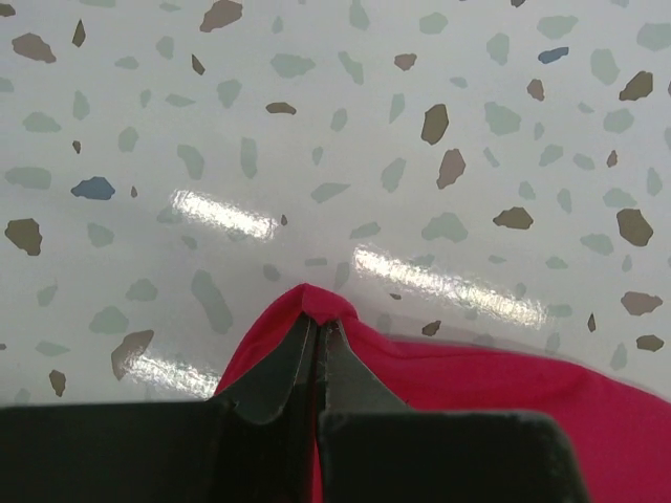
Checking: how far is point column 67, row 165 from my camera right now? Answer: 19.1 centimeters.
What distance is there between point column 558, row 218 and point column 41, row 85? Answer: 25.6 centimeters.
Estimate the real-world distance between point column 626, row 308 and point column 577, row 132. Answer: 9.1 centimeters.
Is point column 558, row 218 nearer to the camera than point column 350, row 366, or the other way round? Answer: Point column 350, row 366.
